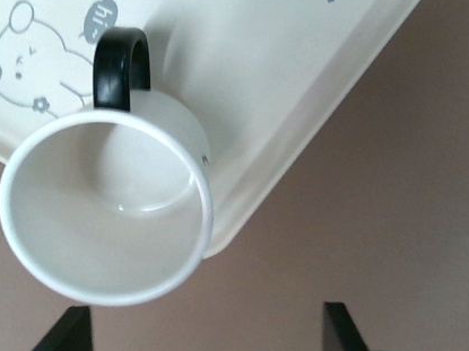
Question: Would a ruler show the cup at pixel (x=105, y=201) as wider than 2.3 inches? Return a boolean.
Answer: true

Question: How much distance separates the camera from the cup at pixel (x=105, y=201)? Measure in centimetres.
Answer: 28.1 centimetres

